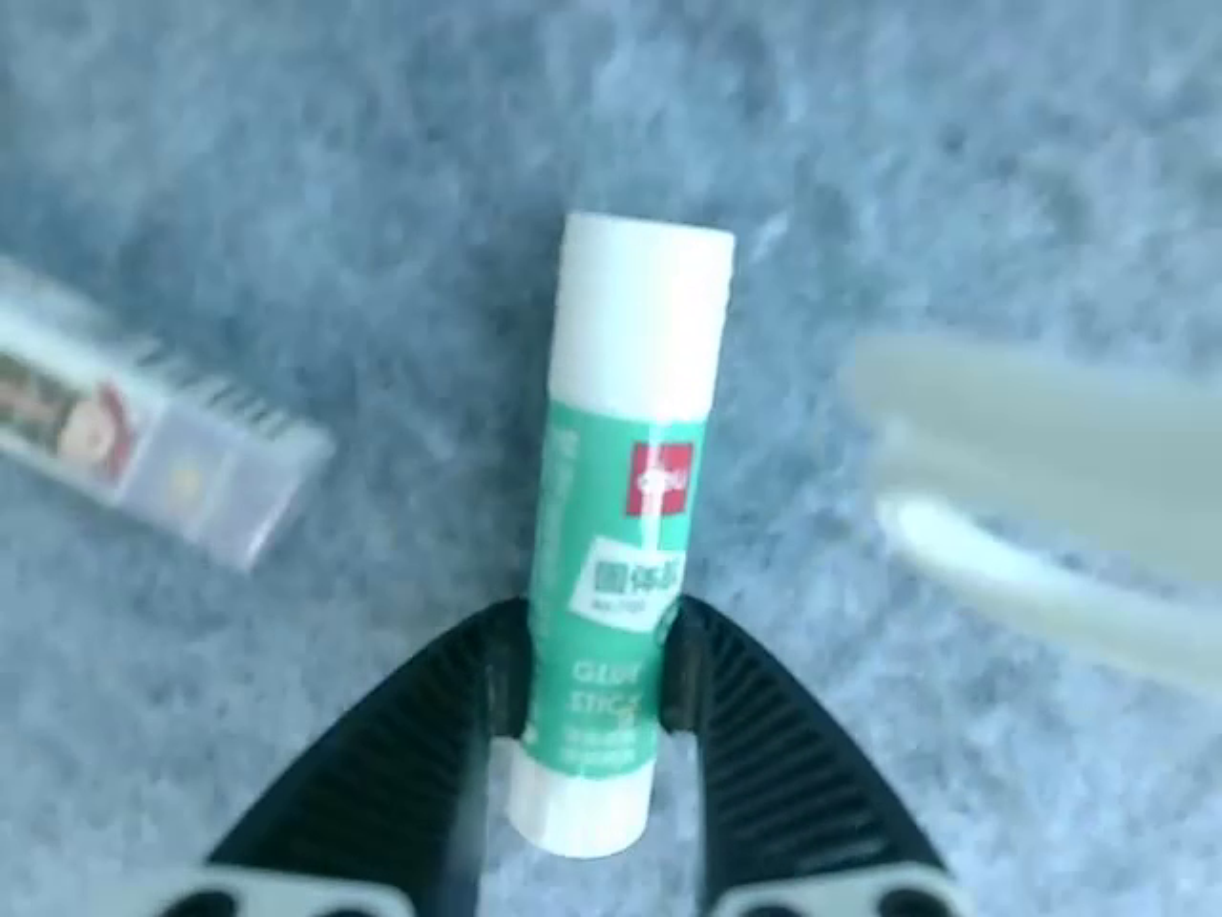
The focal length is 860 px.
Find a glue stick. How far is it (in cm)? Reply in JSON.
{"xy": [638, 516], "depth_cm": 10.1}
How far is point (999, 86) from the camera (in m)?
0.102
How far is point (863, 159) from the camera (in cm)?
10.5
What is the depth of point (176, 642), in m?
0.127
